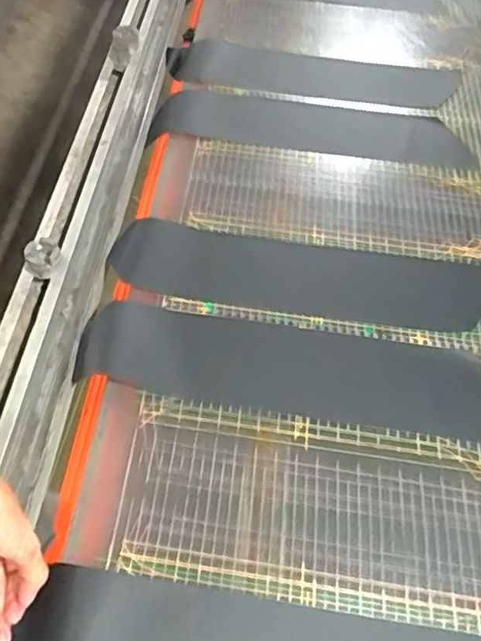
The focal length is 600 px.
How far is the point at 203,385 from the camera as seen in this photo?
0.739 metres

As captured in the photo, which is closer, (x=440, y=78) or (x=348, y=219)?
(x=348, y=219)

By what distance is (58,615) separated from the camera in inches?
20.32

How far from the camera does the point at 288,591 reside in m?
0.548

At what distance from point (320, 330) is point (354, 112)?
41.4 centimetres

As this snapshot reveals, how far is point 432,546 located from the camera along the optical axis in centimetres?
58.5

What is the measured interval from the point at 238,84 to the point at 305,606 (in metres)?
0.713

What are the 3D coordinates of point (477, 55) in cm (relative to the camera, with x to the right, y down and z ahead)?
(40.7, -45.9, 102.4)

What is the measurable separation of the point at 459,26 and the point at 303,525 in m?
0.952

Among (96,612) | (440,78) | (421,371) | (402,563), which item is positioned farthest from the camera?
(440,78)

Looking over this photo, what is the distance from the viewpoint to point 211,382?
0.739 meters

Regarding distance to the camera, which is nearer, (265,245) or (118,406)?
(118,406)

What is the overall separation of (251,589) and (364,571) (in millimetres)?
103

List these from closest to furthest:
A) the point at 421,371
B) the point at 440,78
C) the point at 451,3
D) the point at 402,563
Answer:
1. the point at 402,563
2. the point at 421,371
3. the point at 440,78
4. the point at 451,3

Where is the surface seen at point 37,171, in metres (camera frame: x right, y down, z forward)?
(-0.619, -0.455, 1.754)

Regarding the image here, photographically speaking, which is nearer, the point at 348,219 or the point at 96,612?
the point at 96,612

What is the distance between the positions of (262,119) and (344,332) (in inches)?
14.94

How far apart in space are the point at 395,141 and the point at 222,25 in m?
0.395

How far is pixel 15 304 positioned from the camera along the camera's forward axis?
63.7 cm

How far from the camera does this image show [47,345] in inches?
25.25

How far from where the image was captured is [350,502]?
0.597 m

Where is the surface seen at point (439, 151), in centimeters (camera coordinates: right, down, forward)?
(28.8, -24.7, 87.2)

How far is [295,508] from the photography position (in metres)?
0.588
